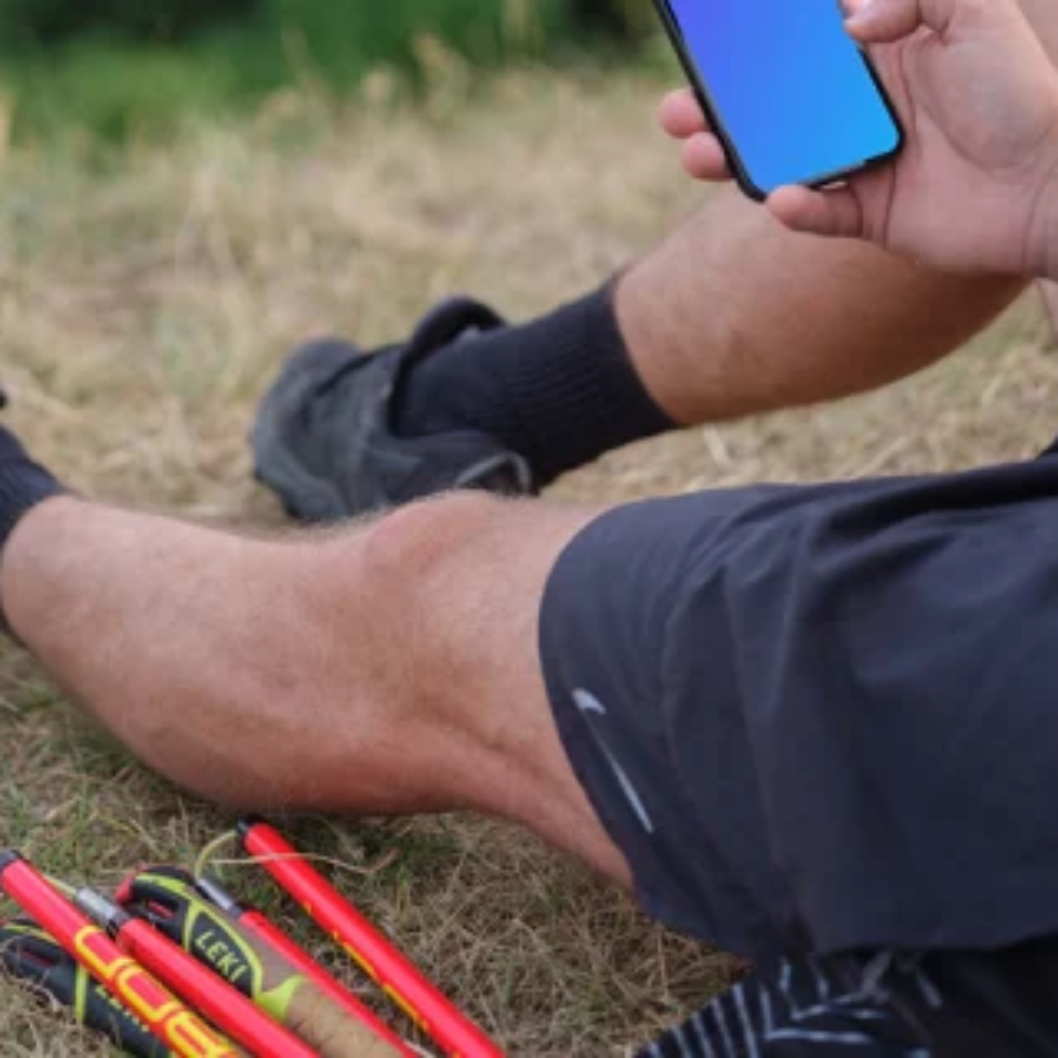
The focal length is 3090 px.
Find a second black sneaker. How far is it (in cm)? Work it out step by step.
Location: (358, 434)
Edge pixels: (252, 444), (517, 454)
Size in pixels = sqrt((517 - 252)^2 + (454 - 444)^2) = 265 px
Real size: about 14.8 cm
Depth = focal length * real size / size in pixels = 3090 * 14.8 / 265 = 172.6 cm
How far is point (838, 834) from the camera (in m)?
1.162
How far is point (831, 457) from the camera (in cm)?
190.2
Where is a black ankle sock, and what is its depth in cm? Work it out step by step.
Location: (537, 388)
Edge pixels: (398, 395), (643, 385)
Size in pixels = sqrt((643 - 398)^2 + (395 - 385)^2) = 245 px
Real size: about 13.2 cm
Depth = focal length * real size / size in pixels = 3090 * 13.2 / 245 = 166.5 cm
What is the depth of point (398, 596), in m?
1.341
